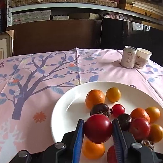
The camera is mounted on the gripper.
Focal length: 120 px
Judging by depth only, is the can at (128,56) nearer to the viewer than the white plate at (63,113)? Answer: No
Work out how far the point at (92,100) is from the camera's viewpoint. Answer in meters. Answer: 0.253 metres
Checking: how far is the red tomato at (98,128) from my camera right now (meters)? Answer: 0.108 metres
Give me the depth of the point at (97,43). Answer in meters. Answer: 1.229 metres
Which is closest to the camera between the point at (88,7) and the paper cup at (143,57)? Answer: The paper cup at (143,57)
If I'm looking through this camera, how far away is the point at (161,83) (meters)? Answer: 0.408 metres
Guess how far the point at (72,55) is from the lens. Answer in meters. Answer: 0.570 metres
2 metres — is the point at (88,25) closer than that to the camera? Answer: Yes
